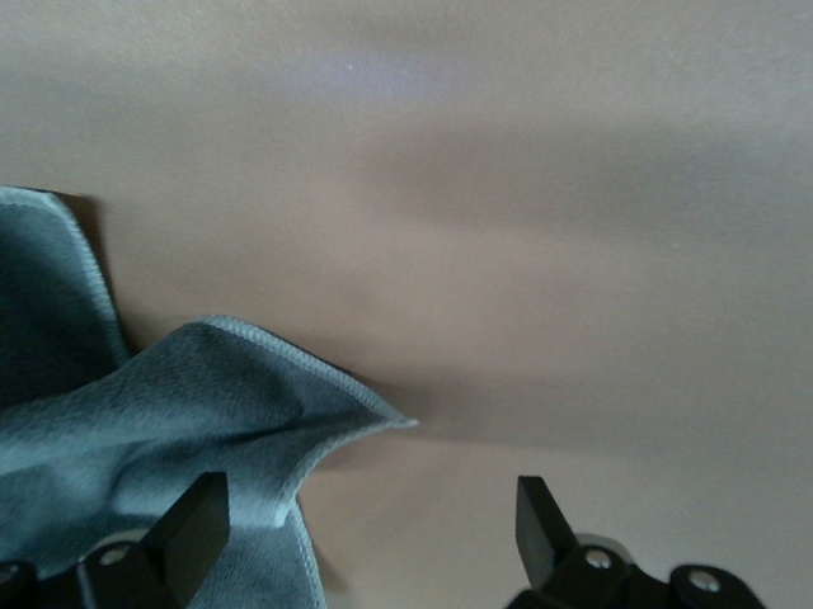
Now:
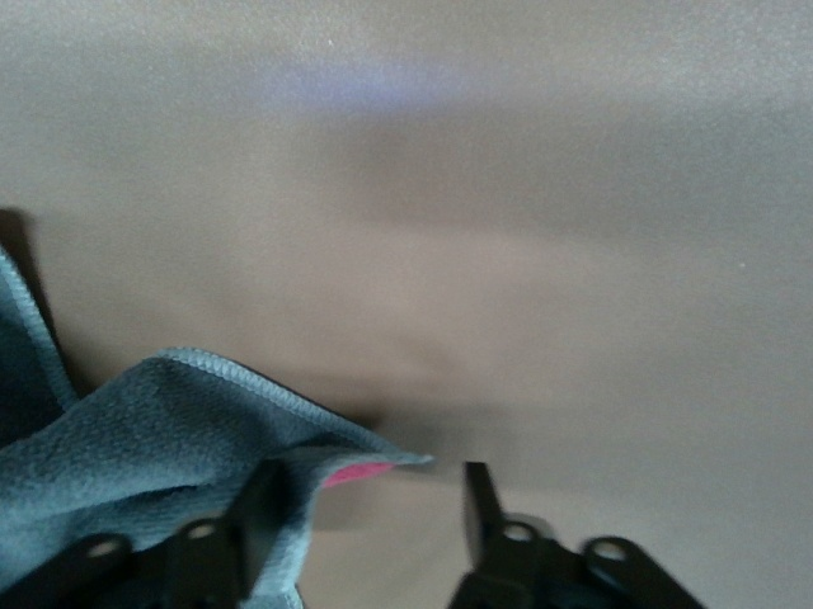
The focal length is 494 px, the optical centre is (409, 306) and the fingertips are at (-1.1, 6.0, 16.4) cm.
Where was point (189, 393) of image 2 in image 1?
[223, 351]
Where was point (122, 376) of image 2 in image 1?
[169, 335]
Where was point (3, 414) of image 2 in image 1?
[74, 365]
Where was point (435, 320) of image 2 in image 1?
[435, 297]
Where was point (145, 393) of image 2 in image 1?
[188, 349]
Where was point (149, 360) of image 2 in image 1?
[190, 324]
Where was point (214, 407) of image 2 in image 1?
[242, 364]
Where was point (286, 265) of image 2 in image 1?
[309, 244]
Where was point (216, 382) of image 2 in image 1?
[243, 343]
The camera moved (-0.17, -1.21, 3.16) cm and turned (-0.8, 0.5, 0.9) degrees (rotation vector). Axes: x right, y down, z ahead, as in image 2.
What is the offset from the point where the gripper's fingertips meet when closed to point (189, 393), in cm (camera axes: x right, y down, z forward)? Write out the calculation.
In image 1: (223, 351)
Lens distortion: small
Without the rotation = (223, 351) rotated by (0.8, -0.5, -0.9) degrees = (219, 347)
Parallax in y = 347 - 393 = -46 px
Pixels from centre = 347 - 306 = 41 px
Depth = (focal length * move down - pixels from centre * move ahead) / parallax = (494 * (-1.21) - 41 * 3.16) / (-46) = (-597.74 - 129.56) / (-46) = -727.3 / (-46) = 15.8 cm
Right of the camera = (x - centre x) * depth / focal length = (189 - 409) * 15.8 / 494 = -7.0 cm
Down from the camera = (y - centre y) * depth / focal length = (393 - 306) * 15.8 / 494 = 2.8 cm
Offset = (right, down, depth) - fingertips = (-7.0, 2.8, 15.8) - (-1.1, 6.0, 16.4) = (-5.9, -3.2, -0.6) cm
If I closed now, would that point be between the fingertips? no
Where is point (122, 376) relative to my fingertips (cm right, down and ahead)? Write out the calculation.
In image 1: (169, 335)
Lens distortion: small
Without the rotation = (169, 335) rotated by (0.8, -0.5, -0.9) degrees = (164, 332)
Parallax in y = 332 - 376 = -44 px
Pixels from centre = 332 - 306 = 26 px
Depth = (focal length * move down - pixels from centre * move ahead) / parallax = (494 * (-1.21) - 26 * 3.16) / (-44) = (-597.74 - 82.16) / (-44) = -679.9 / (-44) = 15.5 cm
Right of the camera = (x - centre x) * depth / focal length = (122 - 409) * 15.5 / 494 = -9.0 cm
Down from the camera = (y - centre y) * depth / focal length = (376 - 306) * 15.5 / 494 = 2.2 cm
Offset = (right, down, depth) - fingertips = (-9.0, 2.2, 15.5) - (-1.1, 6.0, 16.4) = (-7.9, -3.8, -0.9) cm
If I closed now, would that point be between the fingertips? no
